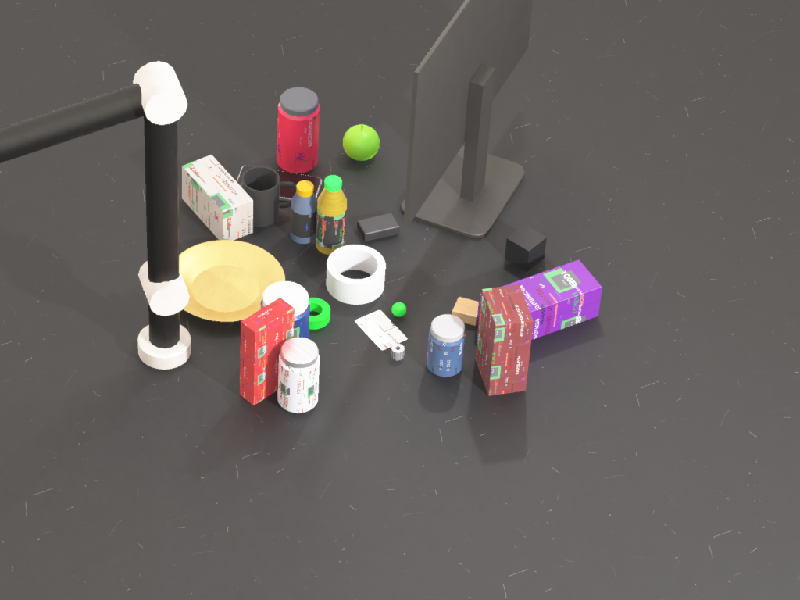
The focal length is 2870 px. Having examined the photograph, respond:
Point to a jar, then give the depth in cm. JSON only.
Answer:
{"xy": [446, 345], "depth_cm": 482.7}

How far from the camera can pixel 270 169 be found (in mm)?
5122

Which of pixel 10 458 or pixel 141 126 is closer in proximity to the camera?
pixel 10 458

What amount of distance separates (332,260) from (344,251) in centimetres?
3.3

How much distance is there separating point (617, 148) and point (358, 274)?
23.76 inches

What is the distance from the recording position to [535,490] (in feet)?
15.44

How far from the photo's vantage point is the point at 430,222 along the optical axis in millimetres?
5158

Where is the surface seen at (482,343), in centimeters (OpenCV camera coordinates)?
(13.9, 7.3, 485.1)

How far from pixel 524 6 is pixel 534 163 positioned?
296 mm

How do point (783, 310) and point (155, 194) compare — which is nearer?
point (155, 194)

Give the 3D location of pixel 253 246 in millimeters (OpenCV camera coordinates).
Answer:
(-258, -94, 5063)

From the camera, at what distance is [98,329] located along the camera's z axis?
492.7cm

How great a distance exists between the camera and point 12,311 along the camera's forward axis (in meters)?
4.95

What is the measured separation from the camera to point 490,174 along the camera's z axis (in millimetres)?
5255

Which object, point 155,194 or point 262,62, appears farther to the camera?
point 262,62

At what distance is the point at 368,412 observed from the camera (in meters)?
4.82

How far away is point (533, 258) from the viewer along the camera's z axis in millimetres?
5078

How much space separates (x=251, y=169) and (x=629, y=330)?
733 mm

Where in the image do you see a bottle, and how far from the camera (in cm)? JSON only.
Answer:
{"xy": [304, 213], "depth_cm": 505.9}
